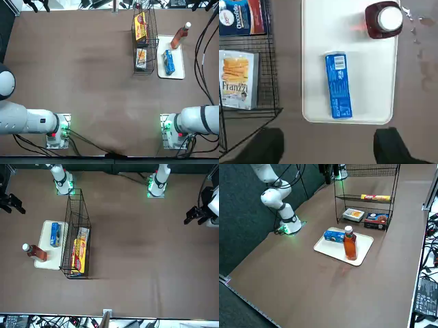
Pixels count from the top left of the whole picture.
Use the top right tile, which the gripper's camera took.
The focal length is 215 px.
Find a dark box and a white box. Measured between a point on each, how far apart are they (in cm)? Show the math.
Dark box: at (238, 3), depth ≈ 52.9 cm
White box: at (239, 79), depth ≈ 57.4 cm
Offset in the image plane ≈ 19.2 cm
Depth offset = 57.4 - 52.9 = 4.5 cm
Straight-line distance = sqrt(offset in the image plane^2 + depth offset^2) = sqrt(19.2^2 + 4.5^2) = 19.7 cm
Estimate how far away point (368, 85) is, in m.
0.623
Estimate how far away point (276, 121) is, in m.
0.647
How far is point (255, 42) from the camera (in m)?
0.605
